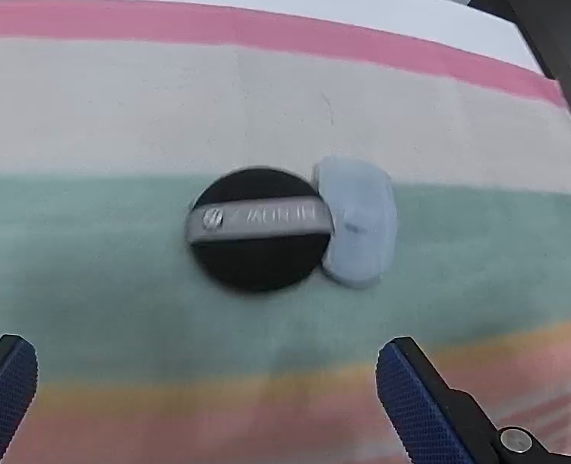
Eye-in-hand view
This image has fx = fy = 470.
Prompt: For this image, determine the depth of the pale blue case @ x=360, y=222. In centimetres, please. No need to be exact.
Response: 20 cm

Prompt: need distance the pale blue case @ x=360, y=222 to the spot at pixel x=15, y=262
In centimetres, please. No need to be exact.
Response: 14 cm

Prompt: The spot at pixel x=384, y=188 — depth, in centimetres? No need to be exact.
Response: 21 cm

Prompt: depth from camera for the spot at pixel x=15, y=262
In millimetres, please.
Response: 153 mm

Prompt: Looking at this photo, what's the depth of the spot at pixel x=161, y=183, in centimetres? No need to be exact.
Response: 19 cm

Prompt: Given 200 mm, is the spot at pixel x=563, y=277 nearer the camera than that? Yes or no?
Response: no

